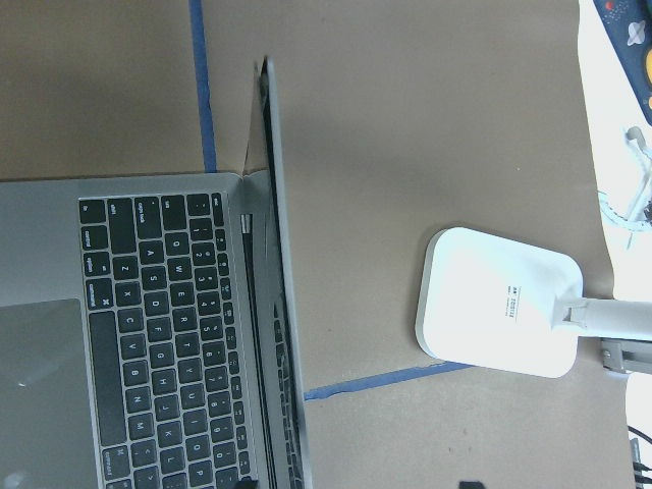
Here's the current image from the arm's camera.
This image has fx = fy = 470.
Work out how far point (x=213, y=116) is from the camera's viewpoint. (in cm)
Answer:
Point (x=213, y=116) is at a depth of 38 cm.
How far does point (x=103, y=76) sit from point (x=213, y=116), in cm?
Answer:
A straight line from point (x=213, y=116) to point (x=103, y=76) would be 8 cm long.
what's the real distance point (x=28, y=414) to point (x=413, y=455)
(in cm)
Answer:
Taking depth into account, point (x=28, y=414) and point (x=413, y=455) are 30 cm apart.
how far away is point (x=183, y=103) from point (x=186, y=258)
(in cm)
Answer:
The direct distance between point (x=186, y=258) and point (x=183, y=103) works out to 12 cm.
